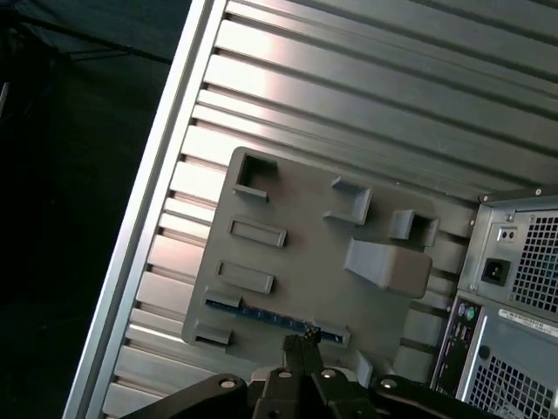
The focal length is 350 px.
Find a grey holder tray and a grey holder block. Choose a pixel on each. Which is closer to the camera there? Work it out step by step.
Grey holder tray: pixel (312, 246), depth: about 35.4 cm
Grey holder block: pixel (399, 270), depth: about 21.6 cm
Comparison: 21.6 < 35.4
Closer: grey holder block
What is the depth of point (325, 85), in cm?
36.8
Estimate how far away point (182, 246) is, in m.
0.359
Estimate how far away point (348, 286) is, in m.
0.354
